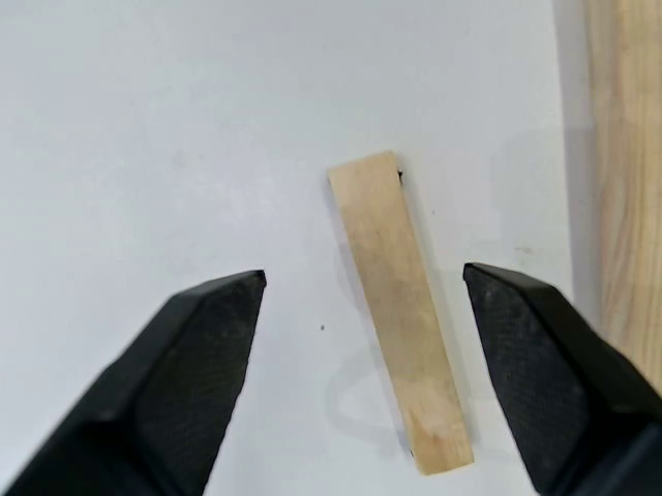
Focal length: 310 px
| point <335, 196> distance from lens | 13.1 cm |
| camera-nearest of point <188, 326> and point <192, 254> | Point <188, 326> |
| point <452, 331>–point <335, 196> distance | 8.1 cm |
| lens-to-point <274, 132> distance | 13.1 cm |
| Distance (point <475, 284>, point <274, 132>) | 10.0 cm |
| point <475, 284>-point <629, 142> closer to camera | Point <475, 284> |
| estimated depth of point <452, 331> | 14.4 cm |
